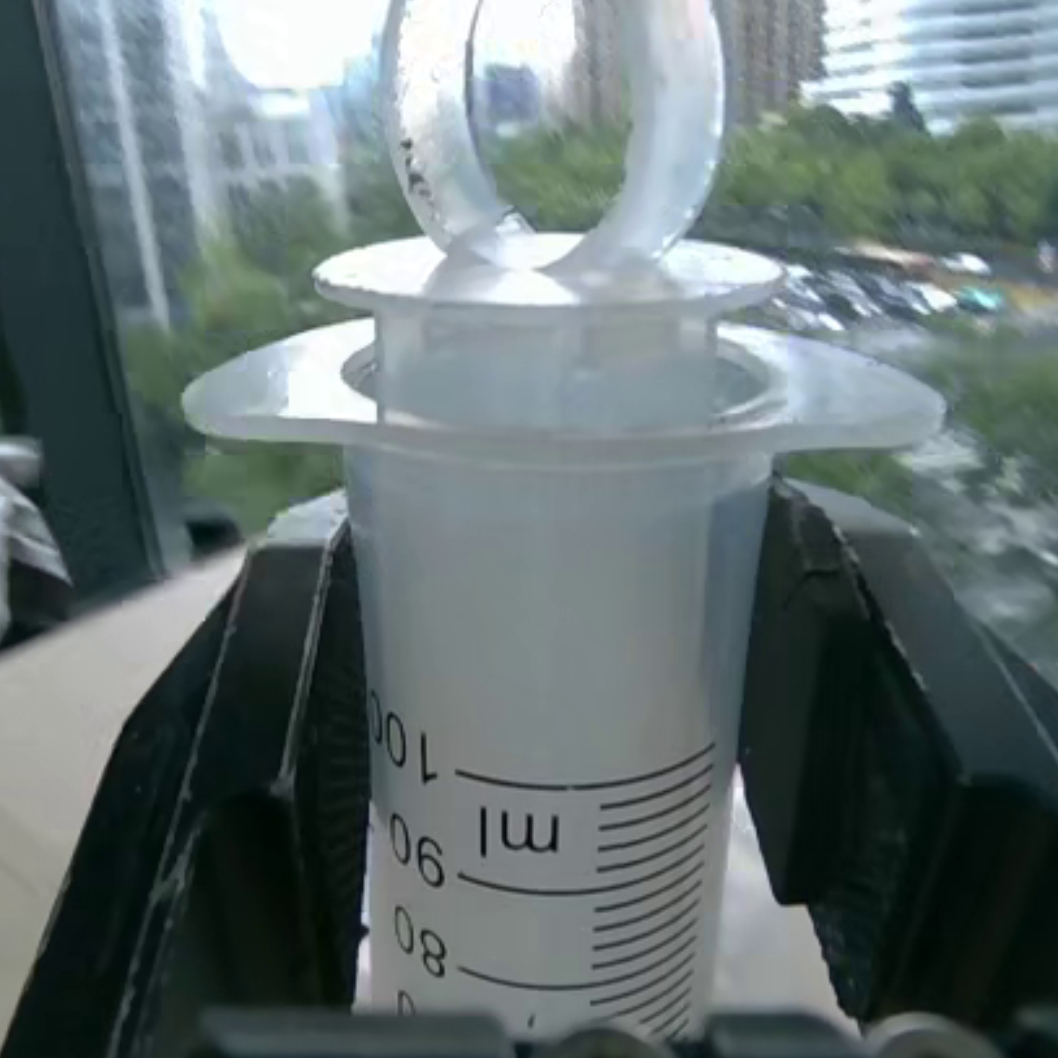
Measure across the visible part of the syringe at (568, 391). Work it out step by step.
True span ≈ 7.5 cm
Edges: (369, 892), (714, 27)
Span in pixels = √((714 − 369)² + (892 − 27)²) = 931 px
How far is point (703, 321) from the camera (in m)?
0.073
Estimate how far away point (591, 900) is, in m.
0.085
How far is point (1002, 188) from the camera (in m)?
0.903
